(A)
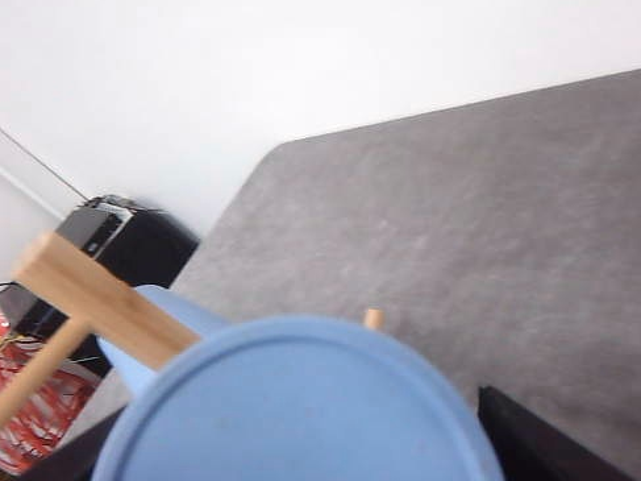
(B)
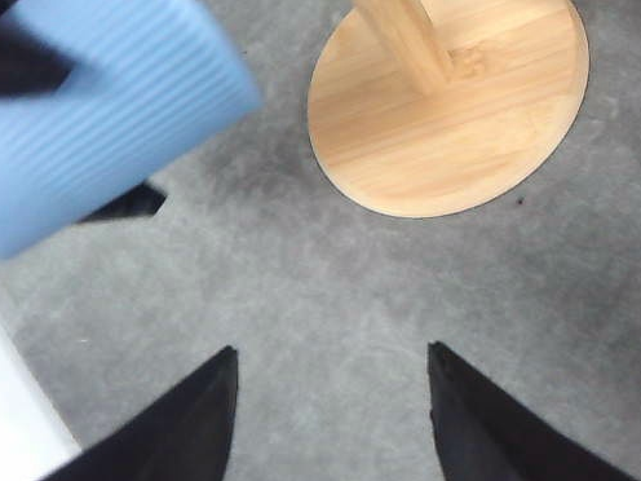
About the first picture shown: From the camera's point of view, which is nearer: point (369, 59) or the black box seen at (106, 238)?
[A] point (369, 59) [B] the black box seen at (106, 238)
A

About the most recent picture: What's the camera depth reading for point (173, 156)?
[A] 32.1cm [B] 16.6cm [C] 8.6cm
B

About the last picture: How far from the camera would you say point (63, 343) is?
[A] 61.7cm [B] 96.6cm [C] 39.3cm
C

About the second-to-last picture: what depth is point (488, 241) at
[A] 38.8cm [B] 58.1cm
B

